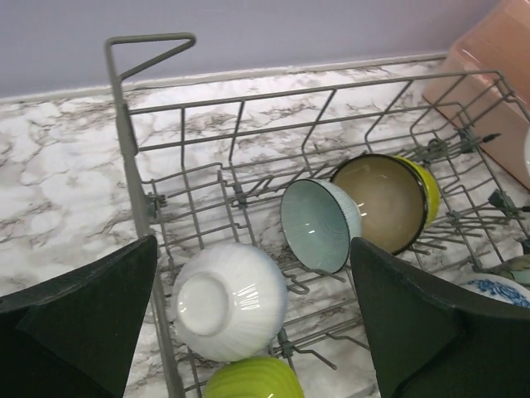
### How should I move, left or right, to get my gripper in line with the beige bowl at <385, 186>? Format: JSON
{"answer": "right"}

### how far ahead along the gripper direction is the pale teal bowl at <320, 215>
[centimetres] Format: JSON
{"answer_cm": 14.1}

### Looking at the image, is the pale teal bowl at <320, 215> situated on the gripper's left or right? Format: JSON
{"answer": "right"}

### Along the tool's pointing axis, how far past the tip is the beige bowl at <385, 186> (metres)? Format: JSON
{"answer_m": 0.199}

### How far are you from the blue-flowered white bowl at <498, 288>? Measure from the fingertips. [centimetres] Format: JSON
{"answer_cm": 34.3}

